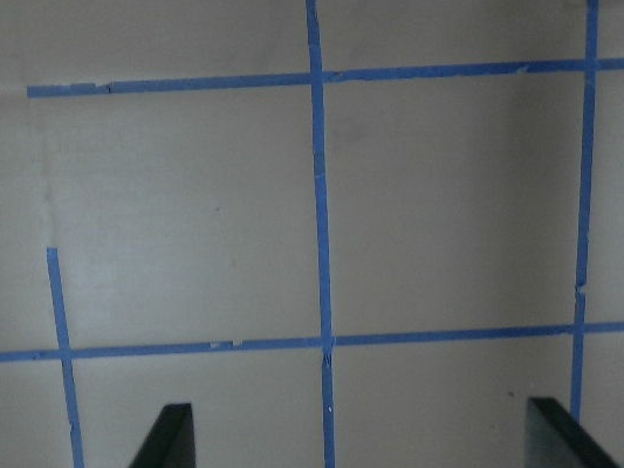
the point at (x=384, y=206) depth from viewpoint (cm)	48.7
depth reading for the point at (x=391, y=208) (cm)	48.8
estimated depth of the point at (x=546, y=14) (cm)	45.5
